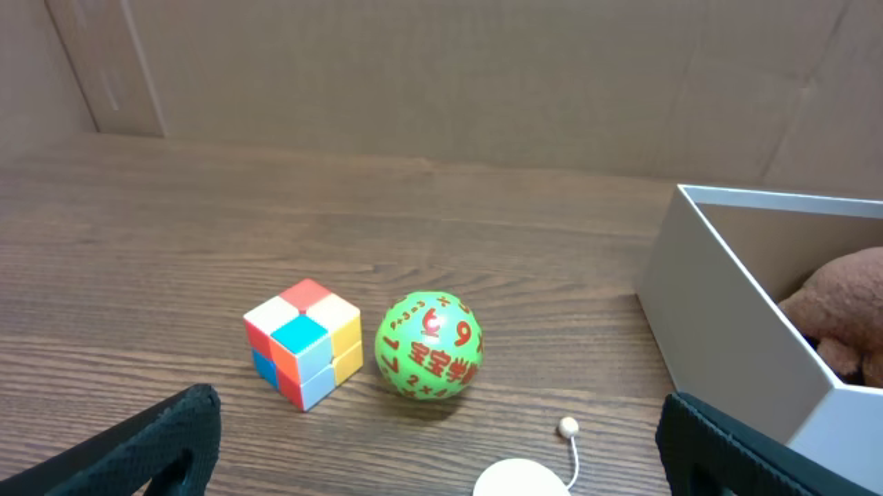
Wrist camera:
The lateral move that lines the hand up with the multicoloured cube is 8.0 cm left.
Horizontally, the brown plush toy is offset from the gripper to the right.
